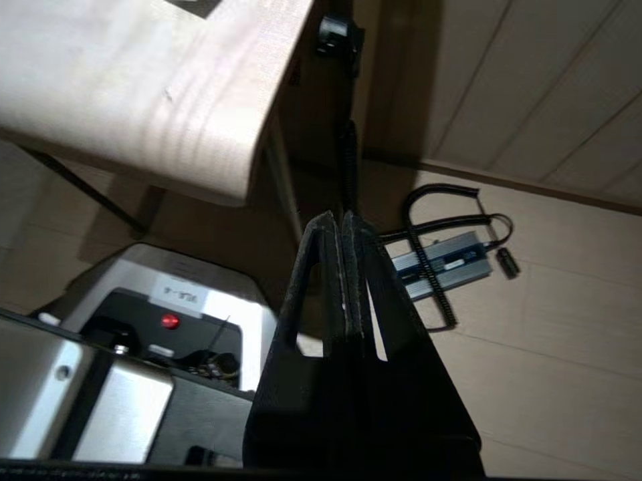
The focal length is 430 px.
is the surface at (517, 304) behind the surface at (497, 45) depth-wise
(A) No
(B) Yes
B
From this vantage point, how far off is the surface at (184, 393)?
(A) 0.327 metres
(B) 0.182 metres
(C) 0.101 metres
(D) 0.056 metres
A
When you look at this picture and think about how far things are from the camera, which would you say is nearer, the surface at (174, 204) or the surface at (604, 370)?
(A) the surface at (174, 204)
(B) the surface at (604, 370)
B
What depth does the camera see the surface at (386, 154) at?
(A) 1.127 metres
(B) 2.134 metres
A
